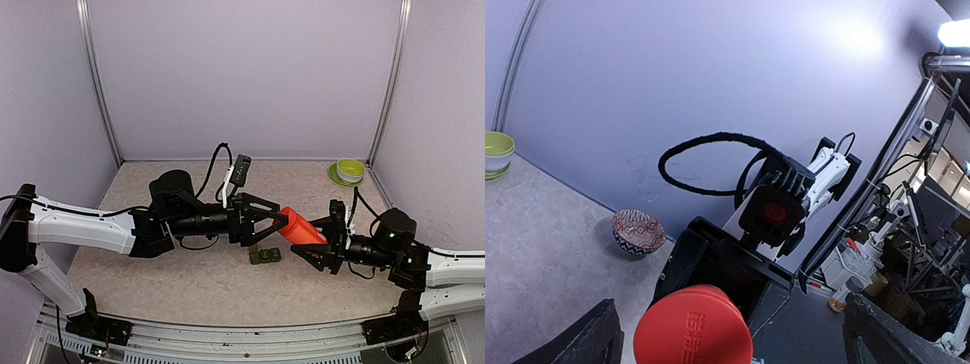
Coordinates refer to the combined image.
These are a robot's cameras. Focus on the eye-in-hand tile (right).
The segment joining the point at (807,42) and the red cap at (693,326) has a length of 61.5 cm.
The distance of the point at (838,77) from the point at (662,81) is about 41.3 cm.
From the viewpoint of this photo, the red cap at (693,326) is 10.0 cm away.
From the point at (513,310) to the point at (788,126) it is 64.6 cm.
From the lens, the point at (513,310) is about 26.4 cm away.
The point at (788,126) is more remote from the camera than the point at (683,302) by 50.8 cm.
